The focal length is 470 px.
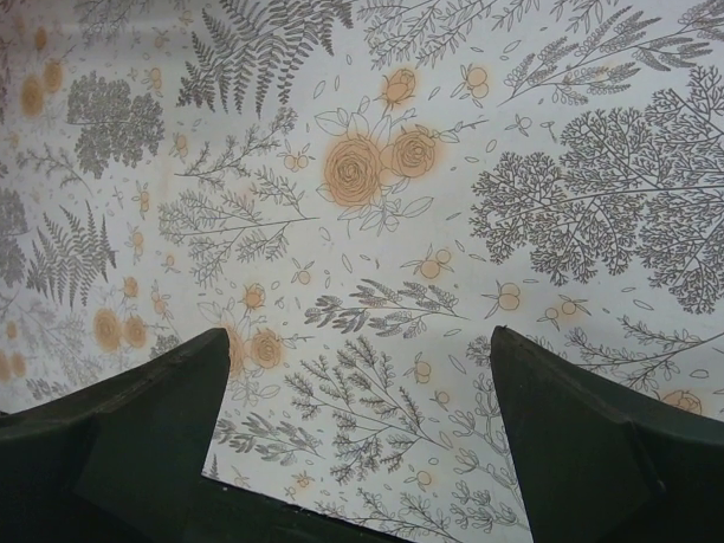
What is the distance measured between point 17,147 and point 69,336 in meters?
0.200

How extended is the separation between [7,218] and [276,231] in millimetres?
362

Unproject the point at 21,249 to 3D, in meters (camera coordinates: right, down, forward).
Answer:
(-0.356, -0.023, 0.482)

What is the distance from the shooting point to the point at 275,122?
31.2 cm

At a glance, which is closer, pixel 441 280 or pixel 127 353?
pixel 441 280

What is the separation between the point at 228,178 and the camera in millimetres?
336

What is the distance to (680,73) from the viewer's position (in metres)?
0.204

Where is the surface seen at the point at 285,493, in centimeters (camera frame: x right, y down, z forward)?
(-5.6, 16.4, 33.8)

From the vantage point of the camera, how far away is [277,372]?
0.331 m

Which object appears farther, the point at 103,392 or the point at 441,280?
the point at 441,280

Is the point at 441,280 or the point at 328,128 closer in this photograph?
the point at 441,280

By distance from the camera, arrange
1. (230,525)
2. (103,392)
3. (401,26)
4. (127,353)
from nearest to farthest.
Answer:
(103,392), (401,26), (230,525), (127,353)

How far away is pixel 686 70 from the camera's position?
0.203 meters

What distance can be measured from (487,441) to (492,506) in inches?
1.54

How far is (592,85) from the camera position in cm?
22.1

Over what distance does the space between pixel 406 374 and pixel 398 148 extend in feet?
0.442

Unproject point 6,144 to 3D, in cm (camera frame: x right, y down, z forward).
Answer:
(-36.7, -13.1, 47.8)

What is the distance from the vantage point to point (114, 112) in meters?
0.391

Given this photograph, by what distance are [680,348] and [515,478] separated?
11.0cm

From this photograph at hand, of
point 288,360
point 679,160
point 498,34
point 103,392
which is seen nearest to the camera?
point 103,392

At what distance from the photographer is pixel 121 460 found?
8.3 centimetres

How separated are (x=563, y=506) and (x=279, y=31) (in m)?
0.309

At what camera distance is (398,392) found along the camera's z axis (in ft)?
0.939
